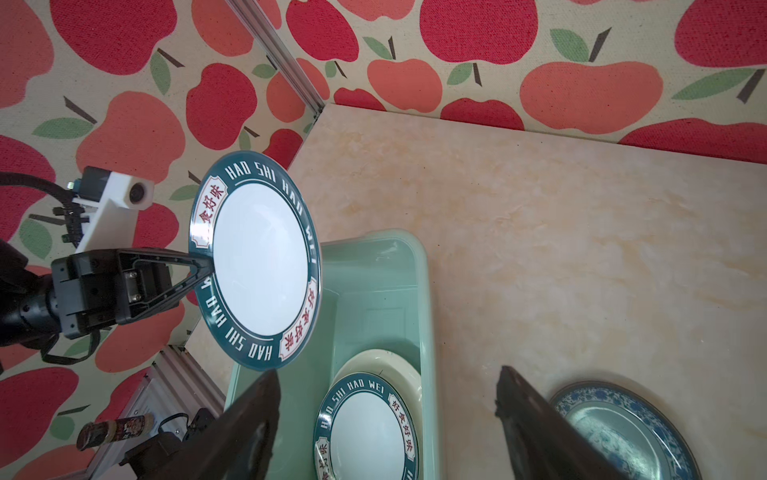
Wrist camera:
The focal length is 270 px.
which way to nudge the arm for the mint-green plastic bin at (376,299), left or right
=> left
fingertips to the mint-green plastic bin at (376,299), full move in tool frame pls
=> left by 18 mm, then down by 245 mm, then forward by 340 mm
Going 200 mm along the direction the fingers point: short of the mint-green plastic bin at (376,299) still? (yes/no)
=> yes
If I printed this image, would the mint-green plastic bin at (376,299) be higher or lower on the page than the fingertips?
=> higher
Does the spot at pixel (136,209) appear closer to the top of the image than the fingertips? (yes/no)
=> yes
